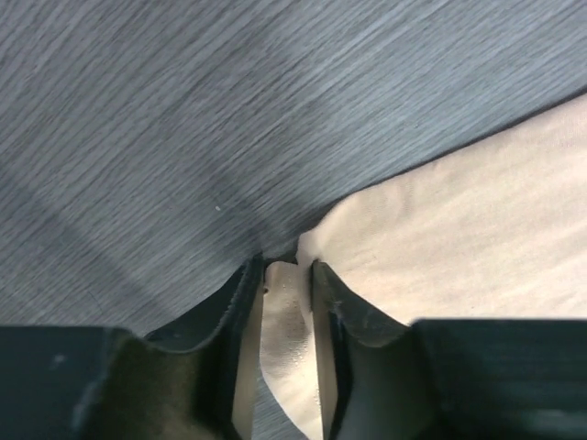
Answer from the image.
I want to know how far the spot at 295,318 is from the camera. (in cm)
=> Approximately 16.1 centimetres.
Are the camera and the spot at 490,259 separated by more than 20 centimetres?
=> Nope
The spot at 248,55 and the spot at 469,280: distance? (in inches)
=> Best guess: 5.0 inches.
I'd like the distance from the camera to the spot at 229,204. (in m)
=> It's about 0.140 metres away.
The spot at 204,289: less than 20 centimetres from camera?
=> Yep
